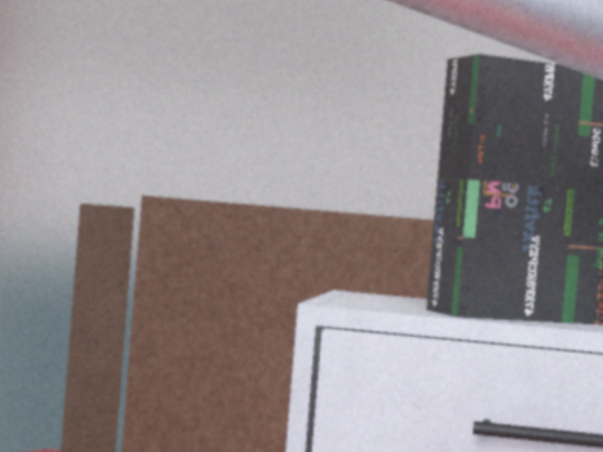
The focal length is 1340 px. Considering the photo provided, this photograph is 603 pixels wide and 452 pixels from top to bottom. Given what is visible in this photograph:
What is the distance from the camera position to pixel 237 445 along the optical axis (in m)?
1.998

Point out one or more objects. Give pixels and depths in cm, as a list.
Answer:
- box (530, 193): 110.7 cm

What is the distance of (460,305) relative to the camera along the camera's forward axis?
1089 mm

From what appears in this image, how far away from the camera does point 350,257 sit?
1898 millimetres

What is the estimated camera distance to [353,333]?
107.3 cm

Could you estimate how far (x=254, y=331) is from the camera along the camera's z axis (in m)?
1.988

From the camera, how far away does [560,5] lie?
0.706 meters
